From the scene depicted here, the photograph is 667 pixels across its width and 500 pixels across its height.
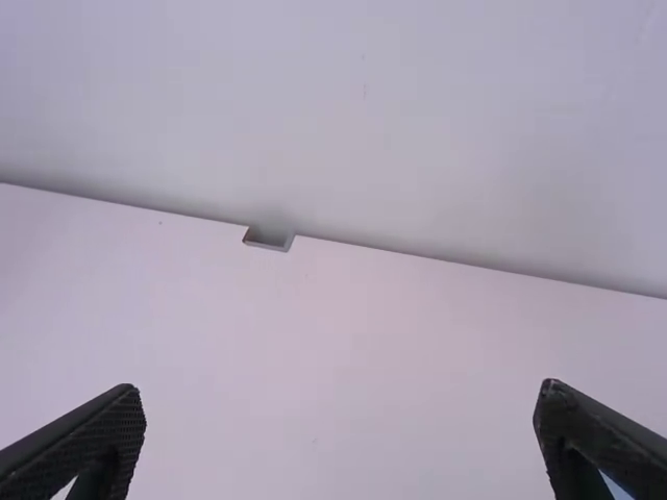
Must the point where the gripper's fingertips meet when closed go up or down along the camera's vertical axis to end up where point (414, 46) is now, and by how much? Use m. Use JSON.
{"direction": "up", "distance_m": 0.217}

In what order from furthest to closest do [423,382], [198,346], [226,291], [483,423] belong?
1. [226,291]
2. [198,346]
3. [423,382]
4. [483,423]

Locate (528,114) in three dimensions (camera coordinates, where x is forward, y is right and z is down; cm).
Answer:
(37.4, 17.9, -13.0)

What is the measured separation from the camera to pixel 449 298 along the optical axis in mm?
470

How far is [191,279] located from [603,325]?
1.552 ft

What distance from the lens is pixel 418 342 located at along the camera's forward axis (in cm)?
43.4

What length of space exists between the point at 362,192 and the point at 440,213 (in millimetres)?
95

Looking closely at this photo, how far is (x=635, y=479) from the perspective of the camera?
0.209ft

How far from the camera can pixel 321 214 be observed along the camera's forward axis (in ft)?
1.744

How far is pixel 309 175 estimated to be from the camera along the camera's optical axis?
0.491 metres

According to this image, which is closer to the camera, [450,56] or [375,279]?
[450,56]

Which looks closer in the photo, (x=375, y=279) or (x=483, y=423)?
(x=483, y=423)

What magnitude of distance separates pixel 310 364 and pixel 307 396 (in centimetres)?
3.4

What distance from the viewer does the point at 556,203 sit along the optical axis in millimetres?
435

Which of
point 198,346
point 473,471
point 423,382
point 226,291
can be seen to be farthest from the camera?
point 226,291

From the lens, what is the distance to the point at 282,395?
1.311 ft

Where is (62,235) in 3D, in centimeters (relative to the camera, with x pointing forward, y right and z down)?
(54.3, -36.6, -2.5)

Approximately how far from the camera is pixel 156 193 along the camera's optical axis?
0.581m

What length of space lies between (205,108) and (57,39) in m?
0.172

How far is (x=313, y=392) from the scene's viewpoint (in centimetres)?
40.1

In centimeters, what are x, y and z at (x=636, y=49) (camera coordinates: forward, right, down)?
(31.6, 23.5, -16.0)

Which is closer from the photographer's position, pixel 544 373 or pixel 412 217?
pixel 544 373

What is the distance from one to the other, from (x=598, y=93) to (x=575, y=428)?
36.5 centimetres

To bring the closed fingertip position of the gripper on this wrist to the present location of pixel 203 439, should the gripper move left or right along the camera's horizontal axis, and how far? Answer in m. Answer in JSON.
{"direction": "left", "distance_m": 0.121}

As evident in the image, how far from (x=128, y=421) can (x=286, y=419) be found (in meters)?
0.318

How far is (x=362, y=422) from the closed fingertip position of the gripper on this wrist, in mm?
312

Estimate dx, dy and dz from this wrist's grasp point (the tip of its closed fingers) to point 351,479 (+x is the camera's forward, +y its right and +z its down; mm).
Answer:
(255, 14, 159)
